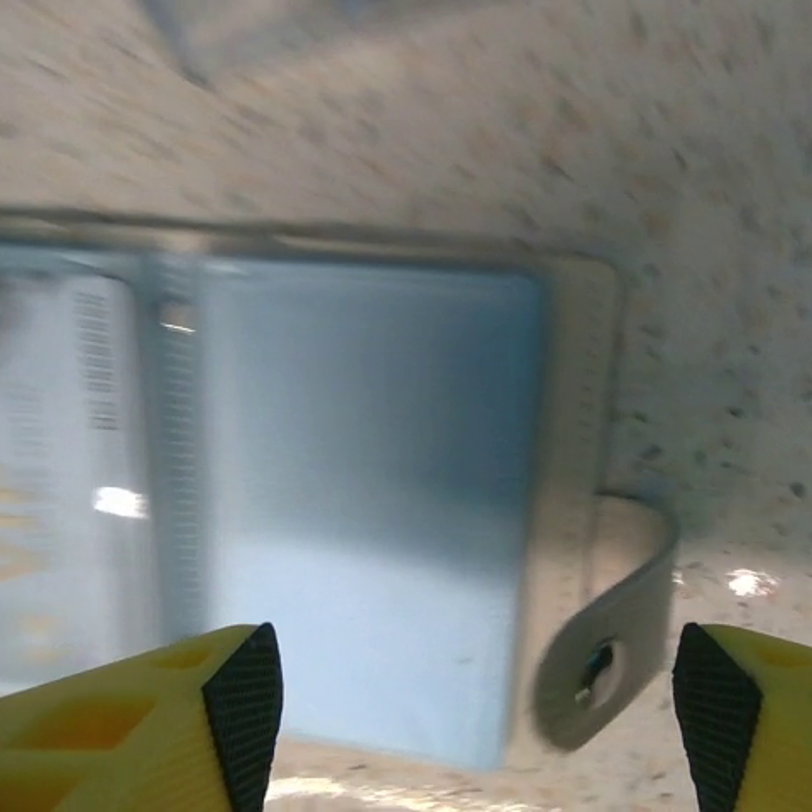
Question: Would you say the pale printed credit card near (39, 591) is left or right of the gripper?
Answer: left

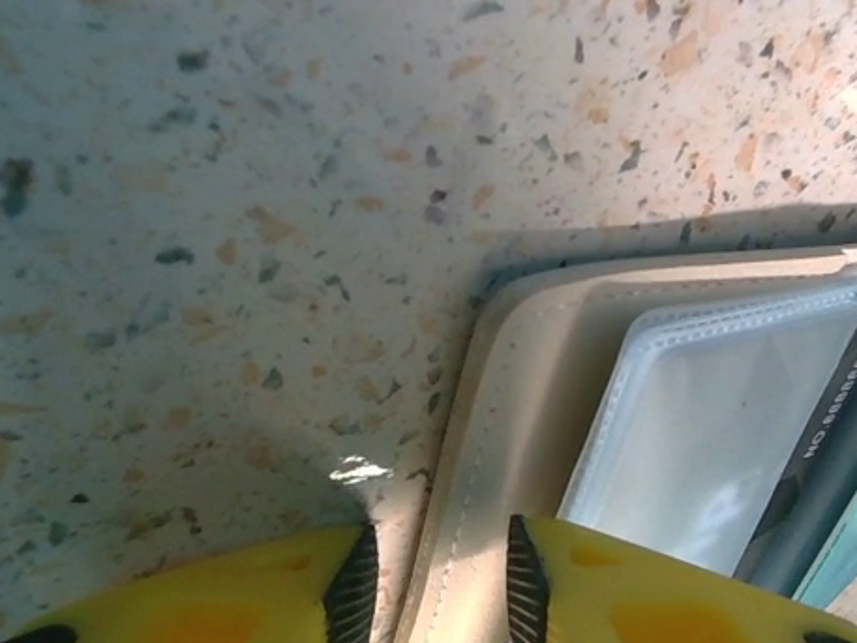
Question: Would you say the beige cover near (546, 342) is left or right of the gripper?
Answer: right

